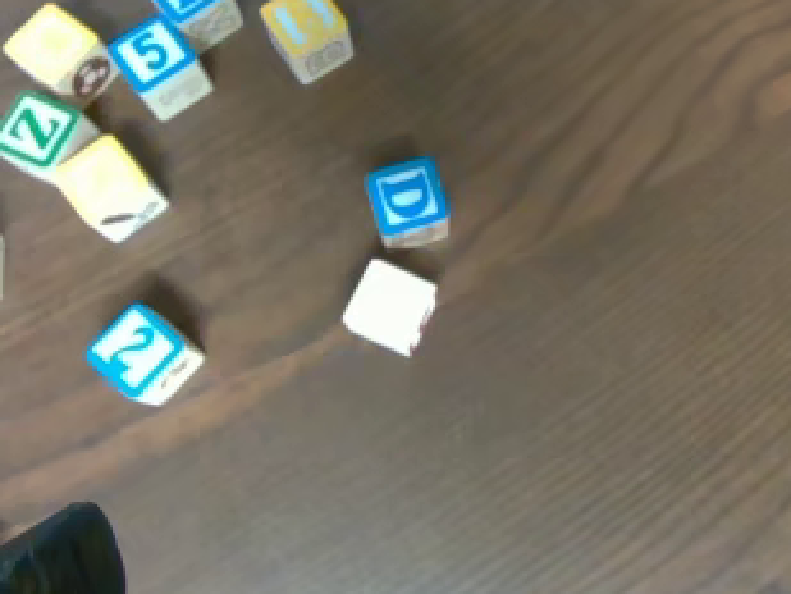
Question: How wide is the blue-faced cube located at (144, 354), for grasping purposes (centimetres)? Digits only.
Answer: 4

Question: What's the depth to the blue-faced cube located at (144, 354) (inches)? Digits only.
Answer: 14

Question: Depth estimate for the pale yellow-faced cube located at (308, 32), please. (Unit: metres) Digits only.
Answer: 0.39

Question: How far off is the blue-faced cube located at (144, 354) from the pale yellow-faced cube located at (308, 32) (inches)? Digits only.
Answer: 6

